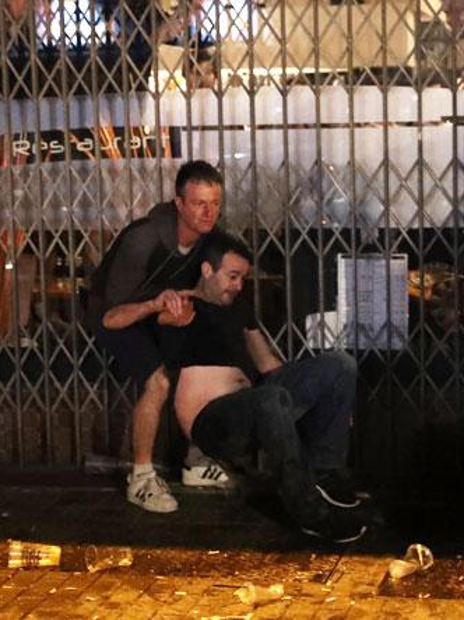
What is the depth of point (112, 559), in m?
5.828
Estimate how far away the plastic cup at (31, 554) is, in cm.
578.5
